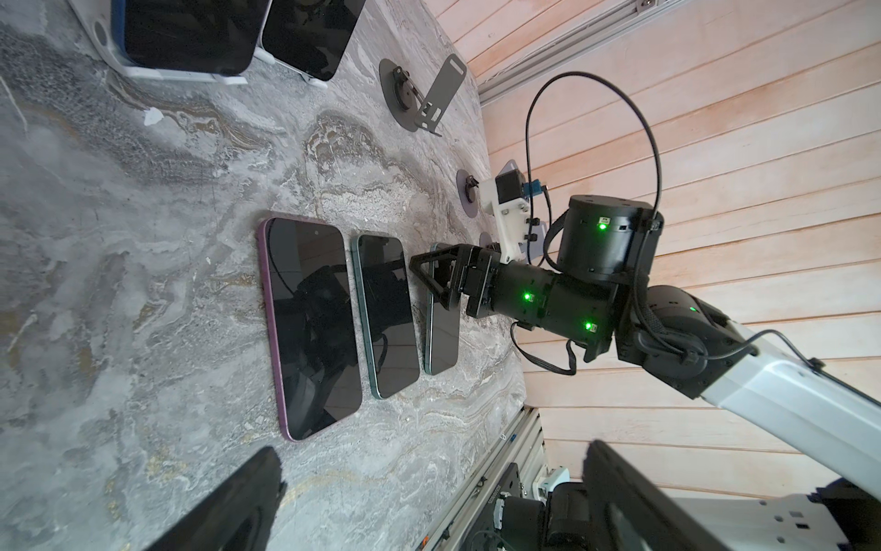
Taking the gripper as zero, is the purple-edged phone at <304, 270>'s sideways error toward the camera's left or right?
A: left B: right
A: left
To spot the purple-edged phone near the beginning of an edge-to-edge sweep of the photo, should the sweep begin at the left or right edge?
A: left B: right
A: left
What sign is the white stand at <105, 44>'s horizontal offset from centre if rightward counts as positive, negative or positive?
A: negative B: positive
A: negative
